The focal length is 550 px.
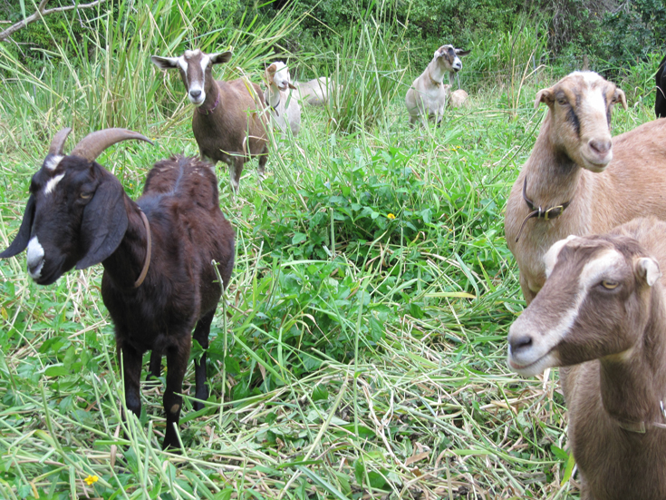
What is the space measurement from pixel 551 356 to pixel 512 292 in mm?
2269

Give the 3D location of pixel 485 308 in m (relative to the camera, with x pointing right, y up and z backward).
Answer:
(1.01, -0.39, -3.67)

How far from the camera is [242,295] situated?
3436mm

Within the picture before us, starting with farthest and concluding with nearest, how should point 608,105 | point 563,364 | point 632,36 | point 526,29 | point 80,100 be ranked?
point 632,36, point 526,29, point 80,100, point 608,105, point 563,364

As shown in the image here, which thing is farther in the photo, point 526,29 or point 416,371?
point 526,29

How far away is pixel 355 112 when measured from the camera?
6719mm

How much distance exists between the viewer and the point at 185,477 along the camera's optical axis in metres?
2.29

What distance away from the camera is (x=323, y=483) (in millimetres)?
2141

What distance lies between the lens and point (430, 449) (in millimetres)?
2660

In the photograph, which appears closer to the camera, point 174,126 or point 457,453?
point 457,453

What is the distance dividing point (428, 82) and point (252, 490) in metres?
8.62

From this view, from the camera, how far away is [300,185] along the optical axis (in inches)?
184

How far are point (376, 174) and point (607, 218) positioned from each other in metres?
1.90

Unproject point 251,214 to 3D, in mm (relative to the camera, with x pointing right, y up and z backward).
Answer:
(-730, 316, -4945)

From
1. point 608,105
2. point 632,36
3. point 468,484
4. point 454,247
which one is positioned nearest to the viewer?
point 468,484

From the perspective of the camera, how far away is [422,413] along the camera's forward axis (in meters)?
2.79

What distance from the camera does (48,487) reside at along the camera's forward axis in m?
2.16

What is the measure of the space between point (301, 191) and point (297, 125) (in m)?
4.18

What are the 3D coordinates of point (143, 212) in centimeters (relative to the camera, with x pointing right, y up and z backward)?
(-88, 17, -258)

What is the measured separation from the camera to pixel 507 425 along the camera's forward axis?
280 cm

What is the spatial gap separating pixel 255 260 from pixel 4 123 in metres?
4.55

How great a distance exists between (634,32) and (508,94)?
6.29m

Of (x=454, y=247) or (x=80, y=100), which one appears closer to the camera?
(x=454, y=247)
